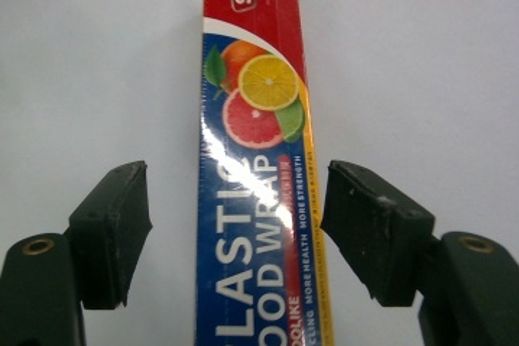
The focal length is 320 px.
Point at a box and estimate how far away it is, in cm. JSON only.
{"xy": [263, 306], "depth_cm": 11.9}
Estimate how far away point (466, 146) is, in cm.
19.1
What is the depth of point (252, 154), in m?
0.14
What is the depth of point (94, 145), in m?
0.20
